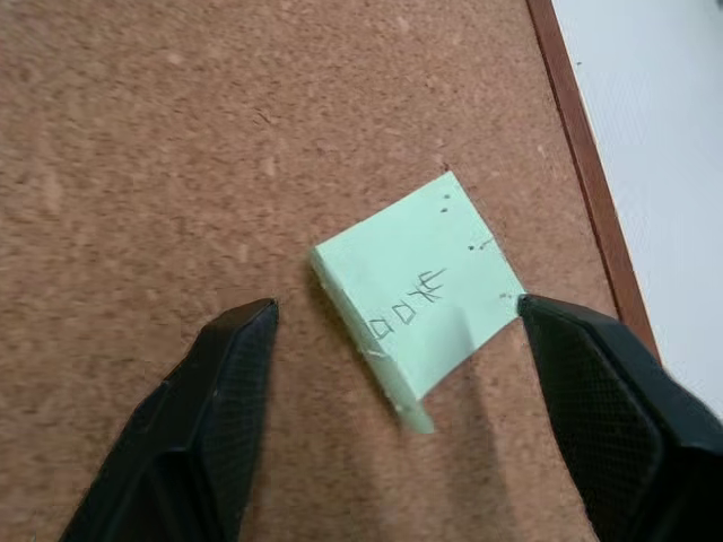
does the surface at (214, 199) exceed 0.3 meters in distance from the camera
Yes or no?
no
